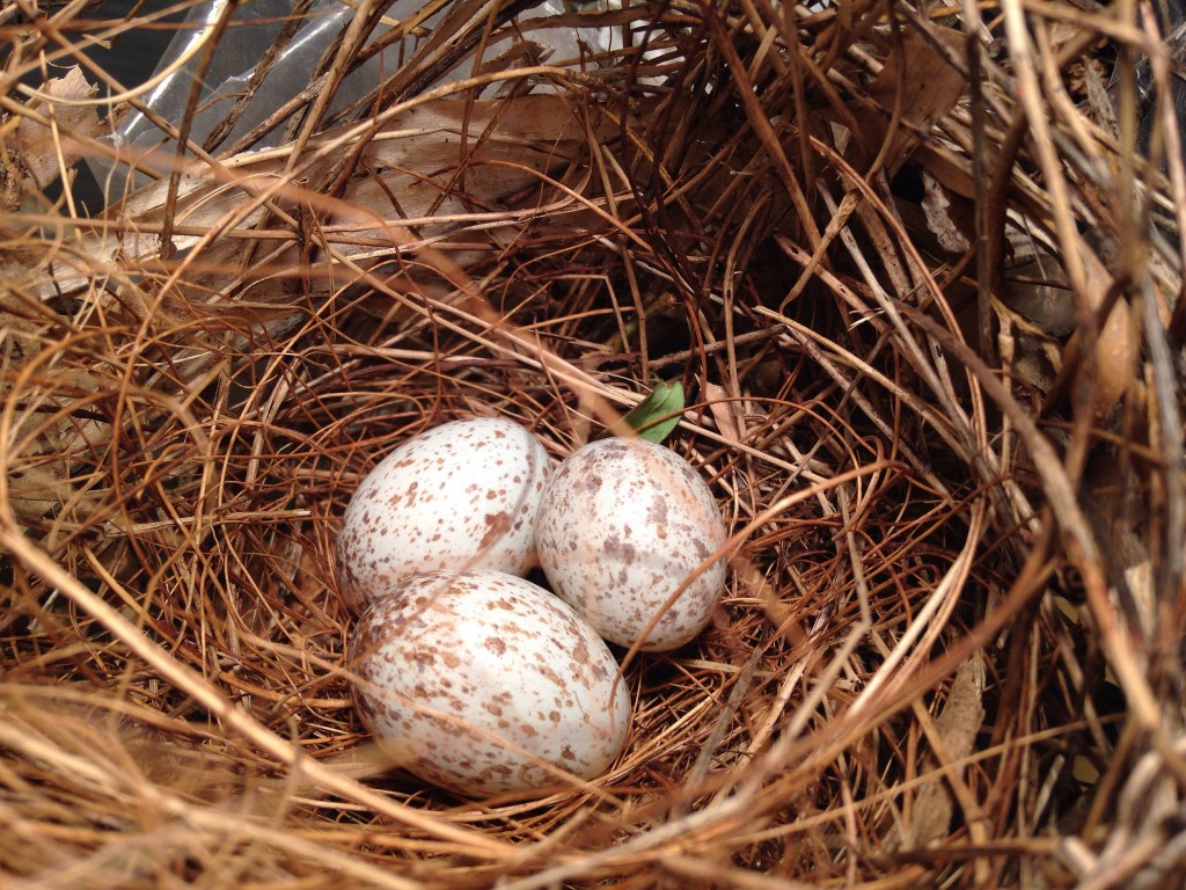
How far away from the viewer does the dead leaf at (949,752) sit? 8.9 cm.
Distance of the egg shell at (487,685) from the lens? 9.7 cm.
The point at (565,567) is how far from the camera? 11.0 cm.
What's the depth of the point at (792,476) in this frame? 11.6 cm.
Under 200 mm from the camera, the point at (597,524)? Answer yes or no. Yes.
